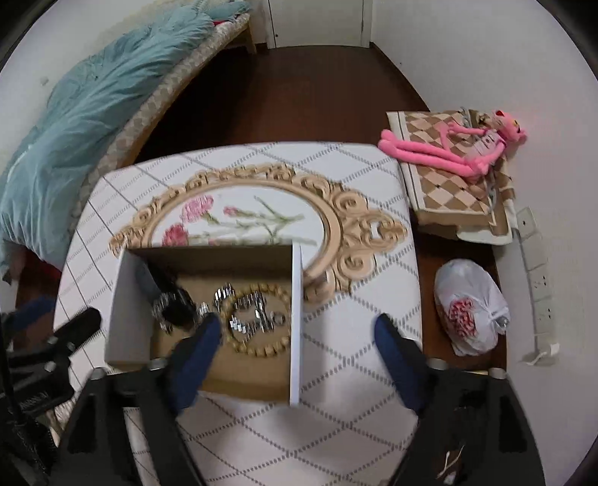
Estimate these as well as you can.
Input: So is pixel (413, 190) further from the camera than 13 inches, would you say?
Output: yes
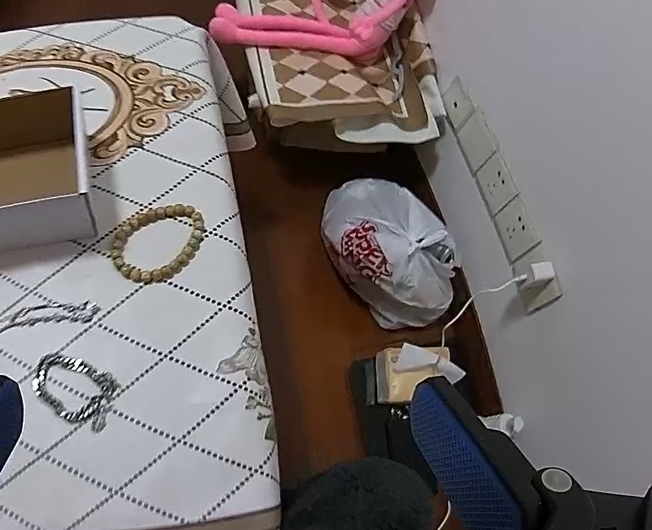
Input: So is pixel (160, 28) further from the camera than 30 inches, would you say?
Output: no
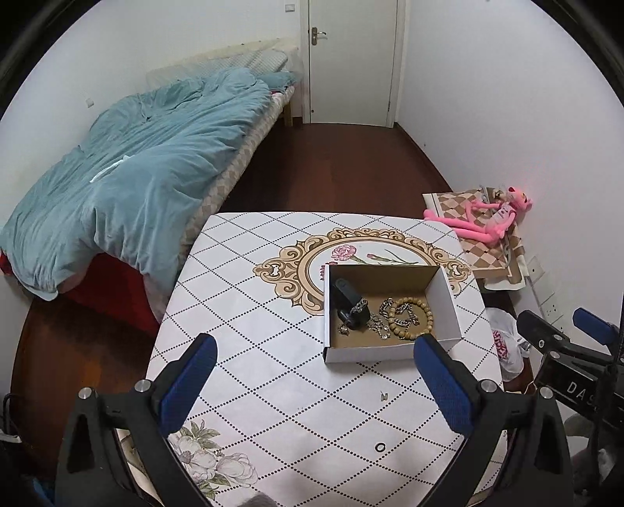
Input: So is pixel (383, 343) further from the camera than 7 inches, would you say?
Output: yes
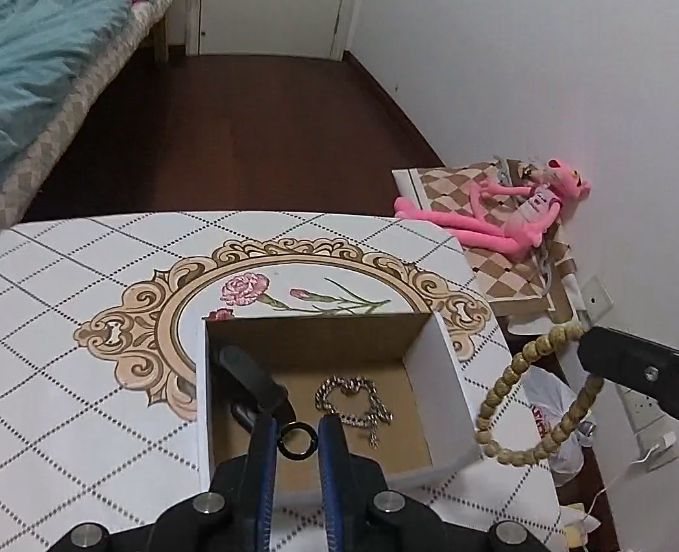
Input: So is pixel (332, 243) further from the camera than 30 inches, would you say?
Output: no
